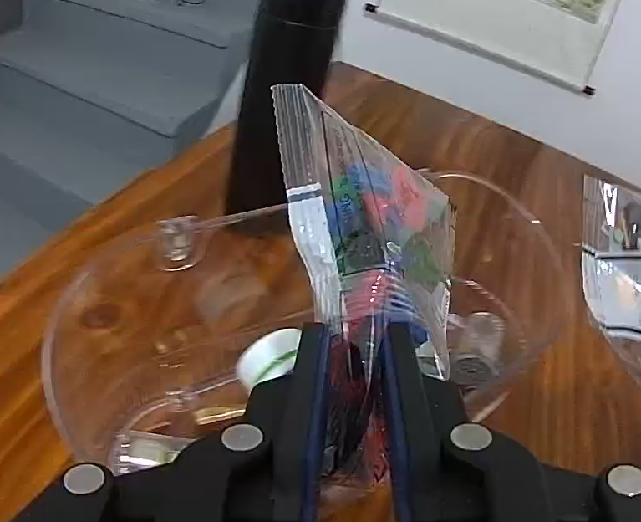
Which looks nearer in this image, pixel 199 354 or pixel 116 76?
pixel 199 354

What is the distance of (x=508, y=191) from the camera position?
1.957ft

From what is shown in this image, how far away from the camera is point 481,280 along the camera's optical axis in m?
0.45

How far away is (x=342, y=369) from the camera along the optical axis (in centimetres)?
11.9

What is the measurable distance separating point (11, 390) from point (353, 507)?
0.21m

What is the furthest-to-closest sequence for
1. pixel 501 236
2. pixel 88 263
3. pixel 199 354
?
pixel 501 236 → pixel 88 263 → pixel 199 354

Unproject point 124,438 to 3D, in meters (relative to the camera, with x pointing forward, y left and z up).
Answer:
(0.264, 0.110, -0.102)

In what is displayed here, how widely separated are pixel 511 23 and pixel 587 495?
1.63 metres

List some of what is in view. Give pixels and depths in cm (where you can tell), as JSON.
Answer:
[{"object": "clear plastic bowl", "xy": [98, 328]}, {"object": "tall black cylinder", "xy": [293, 34], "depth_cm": 32.1}, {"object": "white cap", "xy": [270, 355]}]

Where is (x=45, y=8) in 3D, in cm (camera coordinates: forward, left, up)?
(148.2, 100.4, 85.9)

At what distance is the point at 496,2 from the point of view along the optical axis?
4.524 ft

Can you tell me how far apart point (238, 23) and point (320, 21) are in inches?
49.40

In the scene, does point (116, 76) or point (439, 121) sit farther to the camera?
point (116, 76)

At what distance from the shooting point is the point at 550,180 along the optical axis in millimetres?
657

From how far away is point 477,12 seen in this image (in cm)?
141.6

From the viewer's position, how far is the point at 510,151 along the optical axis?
0.70 m

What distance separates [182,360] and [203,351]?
1.6cm

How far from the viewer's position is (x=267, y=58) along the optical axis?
1.100ft
